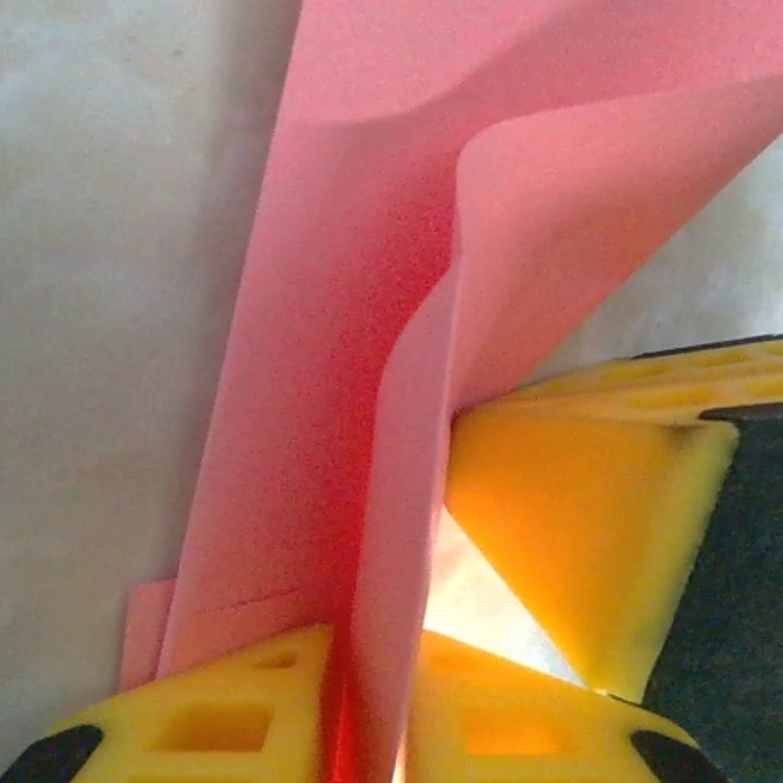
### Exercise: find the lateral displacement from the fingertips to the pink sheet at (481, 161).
0.6 inches to the right

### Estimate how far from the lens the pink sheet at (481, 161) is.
3.4 inches

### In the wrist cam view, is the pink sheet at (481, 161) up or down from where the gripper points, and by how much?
2.5 inches up

